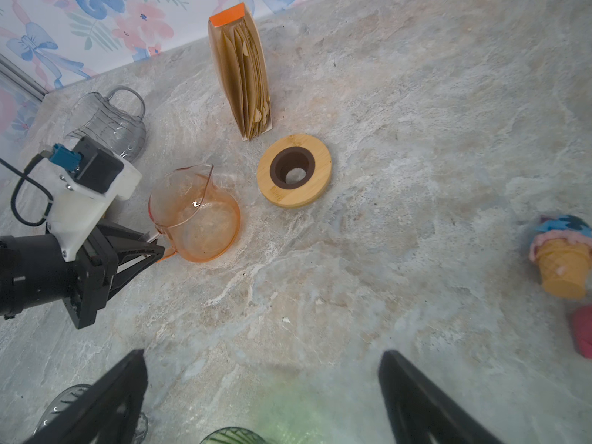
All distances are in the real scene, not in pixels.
Question: How far is the point at <487, 334> from the point at <421, 239>?
Answer: about 0.095 metres

Question: Please tell me the depth of the point at <448, 259> as seen from the camera.
Answer: about 0.279 metres

Question: Need to know the nearer one: the point at <23, 336> or the point at <94, 202>.
Answer: the point at <94, 202>

Question: distance from camera to the point at <296, 342>?
Answer: about 0.279 metres

Question: Give me the depth of the point at <487, 334>.
Answer: about 0.252 metres

